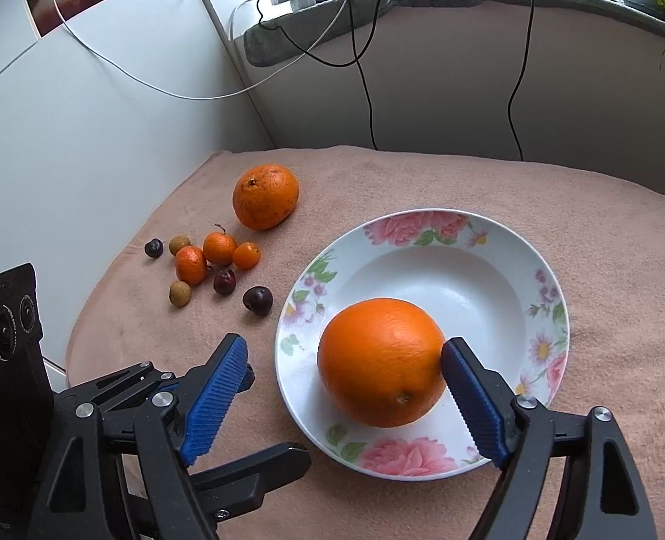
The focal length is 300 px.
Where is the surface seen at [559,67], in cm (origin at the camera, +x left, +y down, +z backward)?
(-28.5, -25.3, -22.2)

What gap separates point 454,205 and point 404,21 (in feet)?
0.906

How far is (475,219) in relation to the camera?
0.191 m

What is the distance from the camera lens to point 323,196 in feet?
1.023

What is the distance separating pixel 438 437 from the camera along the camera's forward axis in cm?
13.0

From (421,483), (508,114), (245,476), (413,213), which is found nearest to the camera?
(245,476)

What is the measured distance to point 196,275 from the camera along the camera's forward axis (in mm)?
285

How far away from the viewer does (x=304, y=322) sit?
195 mm

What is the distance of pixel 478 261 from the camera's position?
7.37 inches

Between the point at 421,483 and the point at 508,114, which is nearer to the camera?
the point at 421,483

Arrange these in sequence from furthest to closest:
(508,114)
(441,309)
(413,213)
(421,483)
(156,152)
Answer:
(156,152), (508,114), (413,213), (441,309), (421,483)

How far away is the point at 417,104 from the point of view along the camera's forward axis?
0.382 m

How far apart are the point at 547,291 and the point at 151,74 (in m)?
0.581

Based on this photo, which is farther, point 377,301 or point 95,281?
point 95,281

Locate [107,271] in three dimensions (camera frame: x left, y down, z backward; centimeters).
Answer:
(35.8, 0.5, -37.2)

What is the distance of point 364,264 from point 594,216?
217mm

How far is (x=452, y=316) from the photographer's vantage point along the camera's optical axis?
185 millimetres

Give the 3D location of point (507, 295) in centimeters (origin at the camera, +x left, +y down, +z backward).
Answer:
(-11.2, 1.7, -16.7)

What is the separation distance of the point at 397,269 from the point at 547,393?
0.443 ft

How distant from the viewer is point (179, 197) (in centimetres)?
44.3

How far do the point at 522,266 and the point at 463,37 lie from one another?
1.041 ft

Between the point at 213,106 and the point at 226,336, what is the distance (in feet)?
1.726

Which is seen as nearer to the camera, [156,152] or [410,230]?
[410,230]
